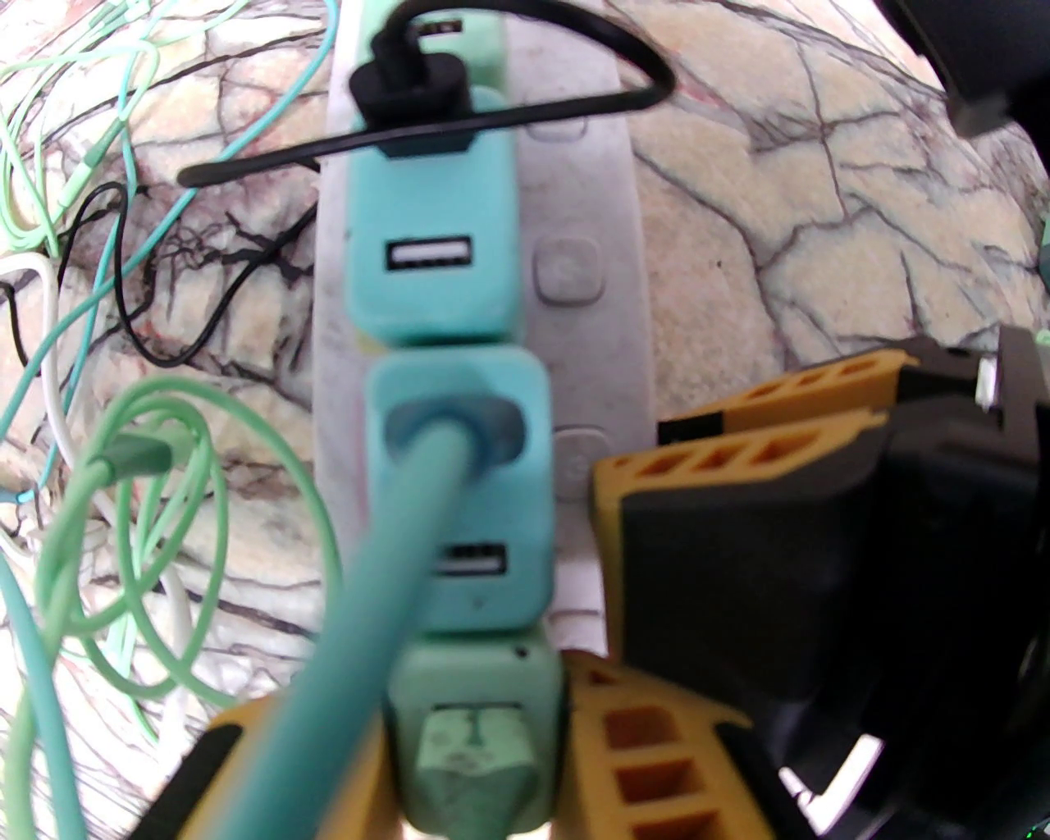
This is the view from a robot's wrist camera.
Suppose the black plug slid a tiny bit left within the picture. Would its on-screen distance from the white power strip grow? yes
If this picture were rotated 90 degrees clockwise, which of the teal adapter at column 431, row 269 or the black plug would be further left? the teal adapter
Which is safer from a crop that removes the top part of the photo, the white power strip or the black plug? the white power strip
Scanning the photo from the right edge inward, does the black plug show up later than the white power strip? yes
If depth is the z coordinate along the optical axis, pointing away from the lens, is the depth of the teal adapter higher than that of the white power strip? no
